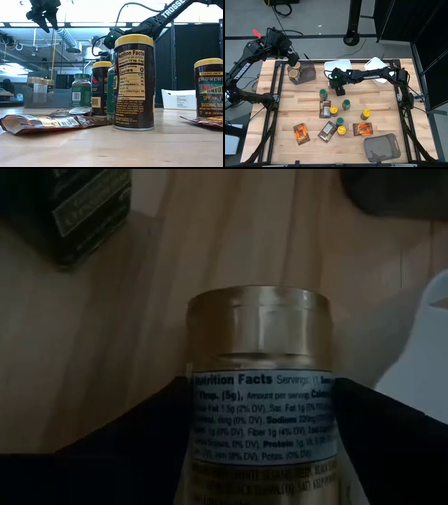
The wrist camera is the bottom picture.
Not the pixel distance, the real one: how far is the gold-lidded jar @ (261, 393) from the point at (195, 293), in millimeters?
72
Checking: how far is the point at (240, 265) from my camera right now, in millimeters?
155
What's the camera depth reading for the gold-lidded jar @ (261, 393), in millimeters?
89
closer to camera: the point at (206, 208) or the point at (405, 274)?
point at (206, 208)
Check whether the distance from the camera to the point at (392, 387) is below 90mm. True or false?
false
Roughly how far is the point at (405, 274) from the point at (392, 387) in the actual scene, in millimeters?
76
